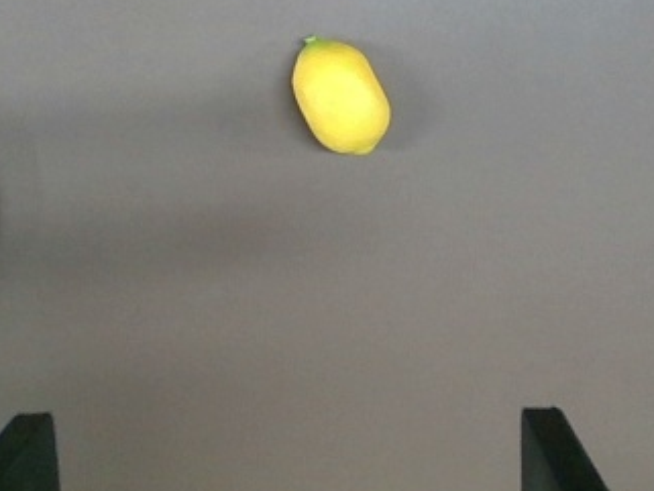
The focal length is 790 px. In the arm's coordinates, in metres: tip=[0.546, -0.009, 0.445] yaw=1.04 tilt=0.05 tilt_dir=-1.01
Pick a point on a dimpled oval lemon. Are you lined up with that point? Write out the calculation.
Dimpled oval lemon: at (345, 108)
Spot straight below the gripper: (335, 129)
Offset right in the image ≈ 0.007 m
Offset up in the image ≈ 0.014 m
Image right, in the arm's axes = (cos(yaw), sin(yaw)) = (cos(1.04), sin(1.04)) = (0.506, 0.862)
Image up, in the arm's axes = (-sin(yaw), cos(yaw)) = (-0.862, 0.506)
Move = offset right × image right + offset up × image up = 0.007 × (0.506, 0.862) + 0.014 × (-0.862, 0.506) = (-0.009, 0.013) m
Goal = tip + move = (0.546, -0.009) + (-0.009, 0.013) = (0.537, 0.004) m
Length of the move = √((-0.009)² + 0.013²) = 0.016 m
Lined up (within 0.02 m)? 0.016 < 0.02, so yes
